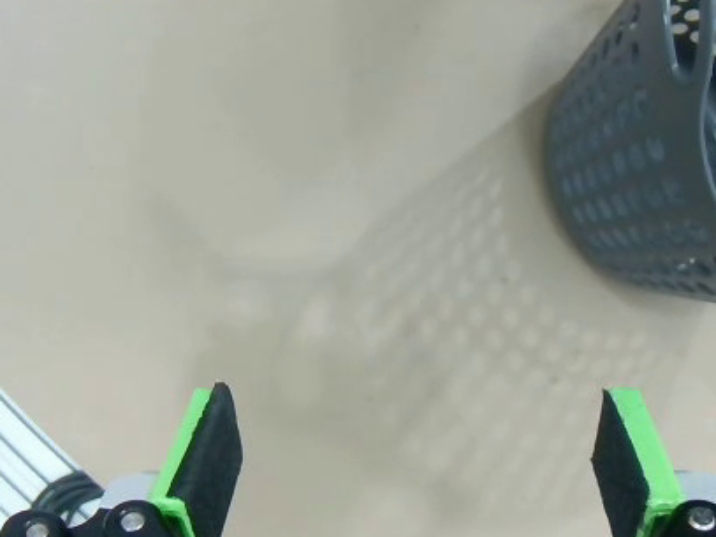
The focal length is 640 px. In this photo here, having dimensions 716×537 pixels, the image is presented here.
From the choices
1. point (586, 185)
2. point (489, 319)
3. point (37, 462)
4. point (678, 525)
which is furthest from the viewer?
point (37, 462)

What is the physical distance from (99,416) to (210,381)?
0.267 ft

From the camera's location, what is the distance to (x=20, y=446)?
19.71 inches

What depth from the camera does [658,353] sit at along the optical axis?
17.89 inches

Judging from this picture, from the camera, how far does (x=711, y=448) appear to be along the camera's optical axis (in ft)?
1.50

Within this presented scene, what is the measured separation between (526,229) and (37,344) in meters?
0.35

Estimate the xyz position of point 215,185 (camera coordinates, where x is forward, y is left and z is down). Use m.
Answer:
(0.417, 0.095, -0.054)

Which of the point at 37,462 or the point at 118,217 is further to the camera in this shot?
the point at 37,462

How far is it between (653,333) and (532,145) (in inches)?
6.85

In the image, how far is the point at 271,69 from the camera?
425 mm

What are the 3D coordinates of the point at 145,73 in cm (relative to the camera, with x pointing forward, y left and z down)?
(41.3, 15.0, -13.2)

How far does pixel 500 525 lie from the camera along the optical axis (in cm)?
43.1

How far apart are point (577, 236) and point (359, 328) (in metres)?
0.17

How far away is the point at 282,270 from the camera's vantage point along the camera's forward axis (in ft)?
1.38

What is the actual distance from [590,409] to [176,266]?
31.0 cm

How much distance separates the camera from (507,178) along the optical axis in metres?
0.44

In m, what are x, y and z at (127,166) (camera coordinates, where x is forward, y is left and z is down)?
(0.409, 0.156, -0.066)

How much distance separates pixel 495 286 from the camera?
439 mm

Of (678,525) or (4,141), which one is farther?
(4,141)

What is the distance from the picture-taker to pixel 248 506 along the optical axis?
0.41 metres

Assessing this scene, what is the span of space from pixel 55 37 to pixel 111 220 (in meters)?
0.14

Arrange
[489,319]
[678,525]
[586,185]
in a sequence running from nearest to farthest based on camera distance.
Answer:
1. [678,525]
2. [586,185]
3. [489,319]

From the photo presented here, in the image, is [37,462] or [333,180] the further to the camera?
[37,462]
